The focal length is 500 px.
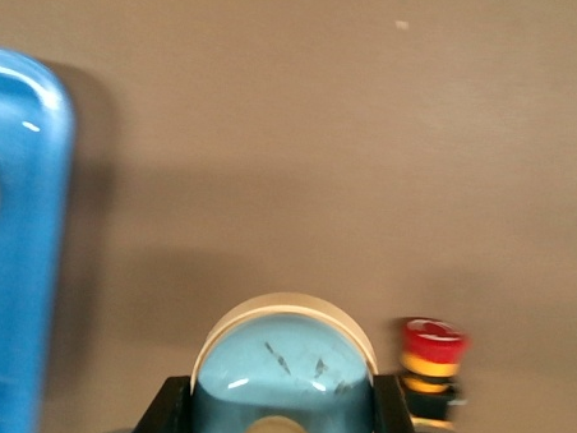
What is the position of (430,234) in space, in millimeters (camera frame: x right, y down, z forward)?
(90, 11, 308)

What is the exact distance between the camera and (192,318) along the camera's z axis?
1.060 feet

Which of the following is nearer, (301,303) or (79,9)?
(301,303)

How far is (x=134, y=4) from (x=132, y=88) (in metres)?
0.049

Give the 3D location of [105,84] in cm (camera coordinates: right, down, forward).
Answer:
(-11.1, -8.0, 30.5)

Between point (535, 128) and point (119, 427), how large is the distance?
13.12 inches

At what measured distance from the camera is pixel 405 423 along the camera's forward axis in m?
0.123

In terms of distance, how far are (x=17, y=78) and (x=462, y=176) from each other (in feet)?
0.862

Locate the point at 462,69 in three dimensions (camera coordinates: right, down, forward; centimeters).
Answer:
(10.6, -8.9, 29.4)

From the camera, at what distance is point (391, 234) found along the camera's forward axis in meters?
0.309

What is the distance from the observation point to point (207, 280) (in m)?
0.319

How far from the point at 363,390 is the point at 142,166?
21.8 cm

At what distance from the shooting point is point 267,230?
1.027 feet

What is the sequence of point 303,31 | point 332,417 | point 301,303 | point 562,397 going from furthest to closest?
point 562,397, point 303,31, point 301,303, point 332,417

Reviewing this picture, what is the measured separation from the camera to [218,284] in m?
0.319

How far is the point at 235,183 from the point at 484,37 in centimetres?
17.5

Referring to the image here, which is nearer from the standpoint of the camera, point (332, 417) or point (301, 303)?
point (332, 417)

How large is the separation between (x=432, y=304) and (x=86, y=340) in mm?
227

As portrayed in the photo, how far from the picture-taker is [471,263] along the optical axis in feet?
1.015

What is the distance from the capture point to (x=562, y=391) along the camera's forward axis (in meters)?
0.318

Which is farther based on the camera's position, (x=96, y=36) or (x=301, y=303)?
(x=96, y=36)

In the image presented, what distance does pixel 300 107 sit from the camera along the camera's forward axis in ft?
0.990

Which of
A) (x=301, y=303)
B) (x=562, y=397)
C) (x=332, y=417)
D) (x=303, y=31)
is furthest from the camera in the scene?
(x=562, y=397)
